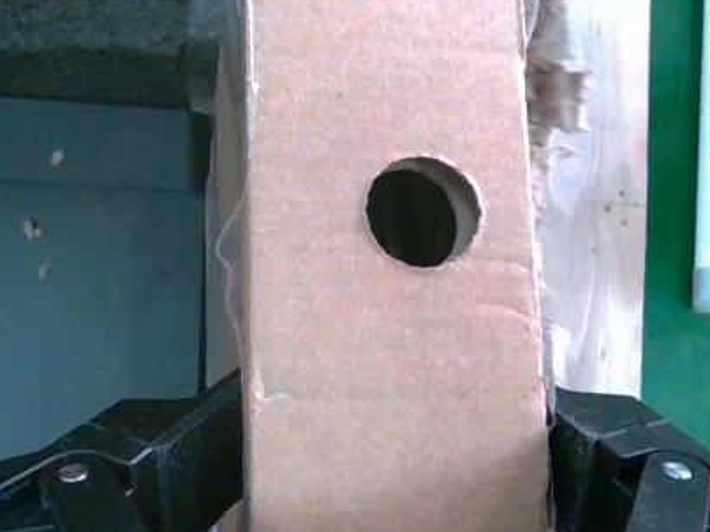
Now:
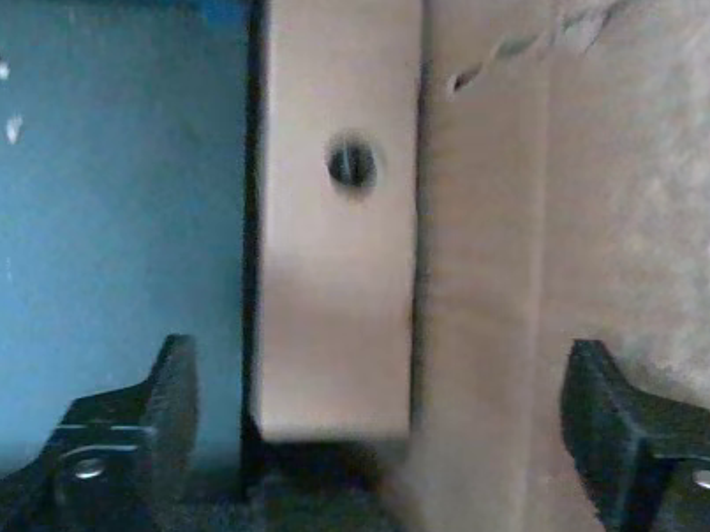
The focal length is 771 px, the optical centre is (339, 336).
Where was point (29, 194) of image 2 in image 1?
[50, 315]
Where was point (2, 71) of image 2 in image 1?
[37, 233]
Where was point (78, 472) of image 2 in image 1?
on the gripper
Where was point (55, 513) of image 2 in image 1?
on the gripper
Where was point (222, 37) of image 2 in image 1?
[187, 210]
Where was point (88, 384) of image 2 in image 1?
hidden
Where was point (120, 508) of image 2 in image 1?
on the gripper
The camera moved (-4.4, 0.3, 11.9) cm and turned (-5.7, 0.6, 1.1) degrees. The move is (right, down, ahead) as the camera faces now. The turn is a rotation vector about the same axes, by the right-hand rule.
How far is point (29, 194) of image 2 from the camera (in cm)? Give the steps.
Same point in image 1: (50, 315)
Lens distortion: small
With the camera's turn undone = (50, 315) rotated by (5.7, -0.6, -1.1) degrees = (37, 243)
Parallax in y = 243 − 194 = 49 px
Pixels from centre = 243 − 336 = -93 px
Depth = (focal length × move down − pixels from centre × move ahead) ÷ parallax = (771 × 0.3 − (-93) × 11.9) ÷ 49 = (231.3 − (-1106.7)) ÷ 49 = 1338 ÷ 49 = 27.3 cm
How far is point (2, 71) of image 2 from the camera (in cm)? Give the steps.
Same point in image 1: (37, 233)
Lens distortion: small
With the camera's turn undone = (37, 233) rotated by (5.7, -0.6, -1.1) degrees = (19, 159)
Parallax in y = 159 − 71 = 88 px
Pixels from centre = 159 − 336 = -177 px
Depth = (focal length × move down − pixels from centre × move ahead) ÷ parallax = (771 × 0.3 − (-177) × 11.9) ÷ 88 = (231.3 − (-2106.3)) ÷ 88 = 2337.6 ÷ 88 = 26.6 cm
